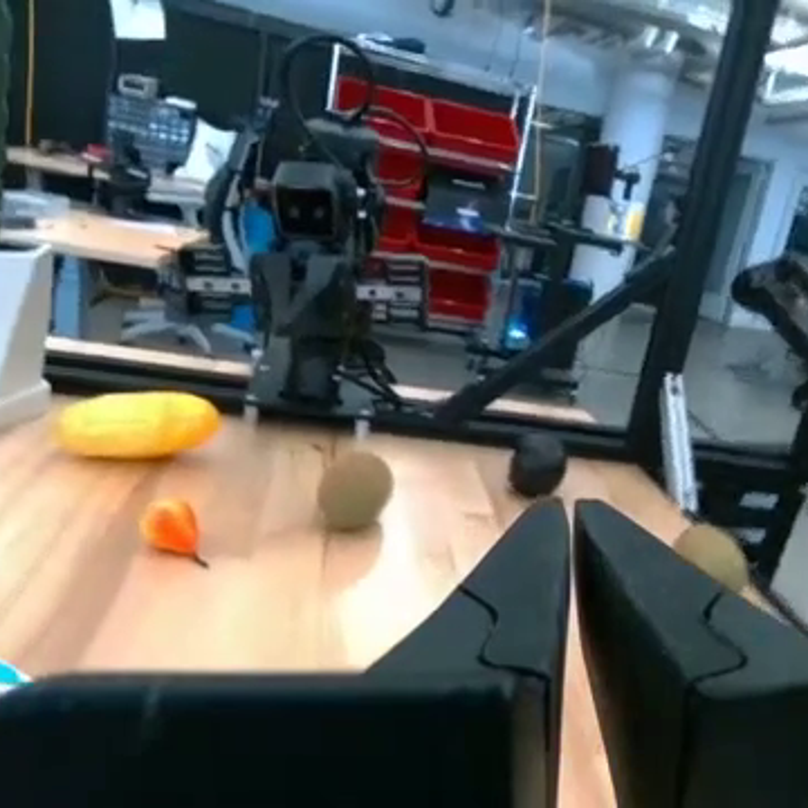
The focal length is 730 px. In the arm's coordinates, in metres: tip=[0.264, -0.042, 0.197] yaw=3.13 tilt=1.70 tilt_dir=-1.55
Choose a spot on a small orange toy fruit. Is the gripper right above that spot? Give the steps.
Small orange toy fruit: at (169, 517)
Where the gripper would land: below the image
Gap right in the image ≈ -0.191 m
Gap up in the image ≈ 0.326 m
Image right, in the arm's axes = (cos(yaw), sin(yaw)) = (cos(3.13), sin(3.13)) = (-1.000, 0.012)
Image up, in the arm's axes = (-sin(yaw), cos(yaw)) = (-0.012, -1.000)
Move = gap right × image right + gap up × image up = -0.191 × (-1.000, 0.012) + 0.326 × (-0.012, -1.000) = (0.187, -0.328) m
Target = tip + move = (0.264, -0.042) + (0.187, -0.328) = (0.451, -0.370) m
Distance to move = √(0.187² + (-0.328)²) = 0.378 m
Lined up (within 0.02 m)? 0.378 ≥ 0.02, so no
